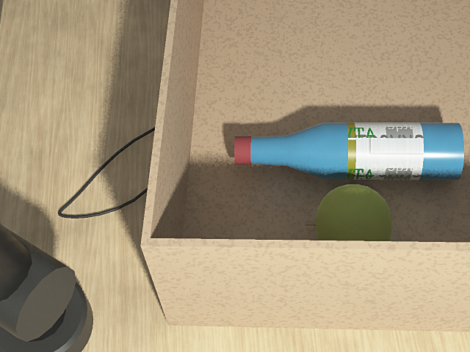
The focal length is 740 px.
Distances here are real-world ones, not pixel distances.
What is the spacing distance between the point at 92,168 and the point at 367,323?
343 mm

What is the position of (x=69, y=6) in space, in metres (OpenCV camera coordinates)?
(-0.214, -0.219, 0.959)

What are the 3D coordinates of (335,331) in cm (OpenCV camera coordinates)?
(9.6, 14.8, 70.7)

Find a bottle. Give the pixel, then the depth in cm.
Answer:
[363,150], 74.7 cm

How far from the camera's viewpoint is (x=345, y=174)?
29.93 inches

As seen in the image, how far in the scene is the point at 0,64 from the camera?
91.2 cm

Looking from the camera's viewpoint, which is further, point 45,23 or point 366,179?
point 45,23

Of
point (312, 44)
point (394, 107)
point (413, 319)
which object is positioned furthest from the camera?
point (312, 44)

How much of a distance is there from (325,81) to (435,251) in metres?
0.352

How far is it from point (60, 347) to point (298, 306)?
22.0cm

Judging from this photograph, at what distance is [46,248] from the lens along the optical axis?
0.771 m

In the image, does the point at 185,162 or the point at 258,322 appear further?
the point at 185,162

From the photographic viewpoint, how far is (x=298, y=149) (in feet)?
2.495

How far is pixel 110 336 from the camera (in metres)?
0.716

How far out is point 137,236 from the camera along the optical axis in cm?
77.3

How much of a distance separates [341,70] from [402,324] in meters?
0.322

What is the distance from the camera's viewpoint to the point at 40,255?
0.619m

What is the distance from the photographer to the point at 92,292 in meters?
0.742
